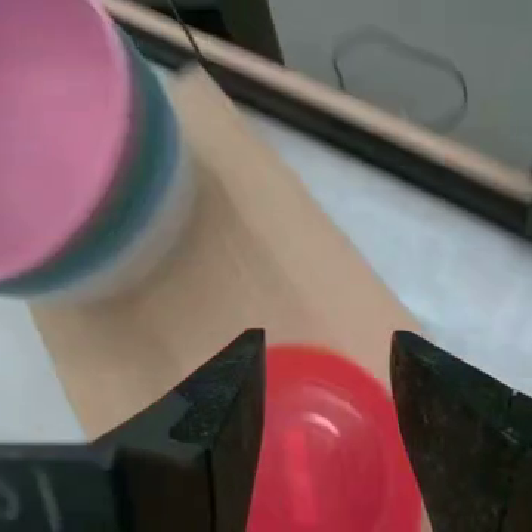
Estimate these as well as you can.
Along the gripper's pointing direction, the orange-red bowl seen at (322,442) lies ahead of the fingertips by 11.4 centimetres.
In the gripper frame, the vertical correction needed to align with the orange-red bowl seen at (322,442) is 12.4 centimetres down.
